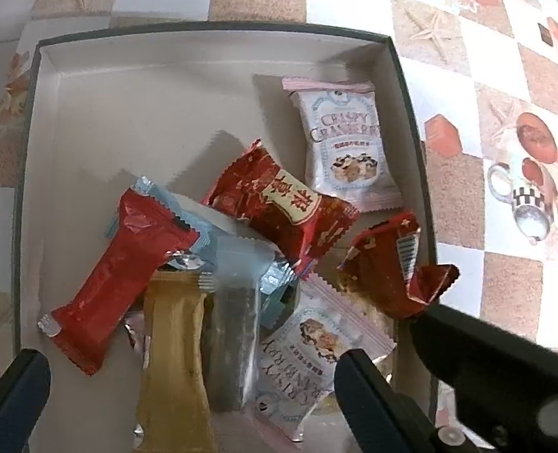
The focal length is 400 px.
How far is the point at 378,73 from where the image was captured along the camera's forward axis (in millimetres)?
236

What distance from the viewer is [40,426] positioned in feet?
0.54

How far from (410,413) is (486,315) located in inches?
7.38

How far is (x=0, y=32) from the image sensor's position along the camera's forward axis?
0.76m

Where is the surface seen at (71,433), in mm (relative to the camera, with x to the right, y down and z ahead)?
(-108, 114, 173)

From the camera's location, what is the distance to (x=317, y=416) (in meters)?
0.20

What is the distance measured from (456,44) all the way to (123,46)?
24.4 cm

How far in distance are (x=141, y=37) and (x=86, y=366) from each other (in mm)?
181

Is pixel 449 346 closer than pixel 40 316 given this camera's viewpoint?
Yes

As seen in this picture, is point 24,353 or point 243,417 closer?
point 24,353

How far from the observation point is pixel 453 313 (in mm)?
79

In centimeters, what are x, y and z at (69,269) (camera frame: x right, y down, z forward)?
(-11.0, 2.3, 18.9)

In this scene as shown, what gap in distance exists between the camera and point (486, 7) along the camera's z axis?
0.938 feet

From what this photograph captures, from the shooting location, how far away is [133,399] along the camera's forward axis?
183 mm

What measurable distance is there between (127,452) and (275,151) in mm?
187

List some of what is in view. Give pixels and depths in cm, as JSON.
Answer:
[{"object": "gold bar", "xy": [175, 381], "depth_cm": 16.3}, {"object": "red bar", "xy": [123, 282], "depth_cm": 17.0}, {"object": "pale blue packet", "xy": [203, 233], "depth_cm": 18.9}, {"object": "crumpled red wrapper", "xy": [391, 268], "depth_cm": 17.8}, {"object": "shallow grey-rimmed box", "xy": [220, 33], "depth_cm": 20.4}]

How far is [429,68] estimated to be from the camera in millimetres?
259

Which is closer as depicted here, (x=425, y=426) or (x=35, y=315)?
(x=425, y=426)
